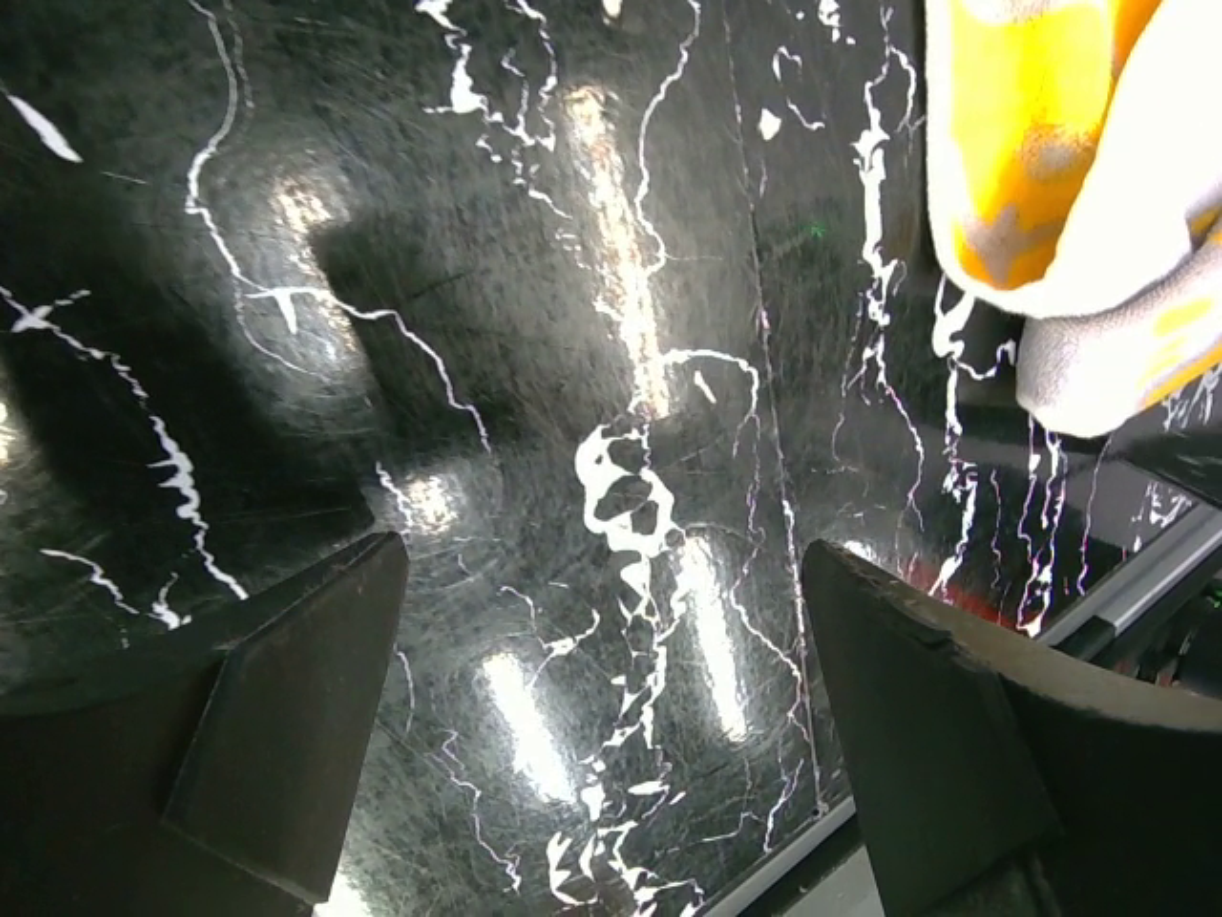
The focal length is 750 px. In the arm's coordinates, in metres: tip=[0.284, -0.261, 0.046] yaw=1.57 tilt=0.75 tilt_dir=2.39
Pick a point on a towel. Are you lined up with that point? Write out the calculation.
Towel: pixel (1075, 151)
Going straight down, the gripper lands at: (526, 503)
Gap right in the picture ≈ 0.177 m
Gap up in the picture ≈ 0.085 m
Picture right, in the arm's axes = (cos(yaw), sin(yaw)) = (cos(1.57), sin(1.57)) = (0.001, 1.000)
Picture up, in the arm's axes = (-sin(yaw), cos(yaw)) = (-1.000, 0.001)
Move = gap right × picture right + gap up × picture up = 0.177 × (0.001, 1.000) + 0.085 × (-1.000, 0.001) = (-0.085, 0.177) m
Goal = tip + move = (0.284, -0.261) + (-0.085, 0.177) = (0.199, -0.084) m
Length of the move = √((-0.085)² + 0.177²) = 0.196 m
Lined up (within 0.02 m)? 0.196 ≥ 0.02, so no
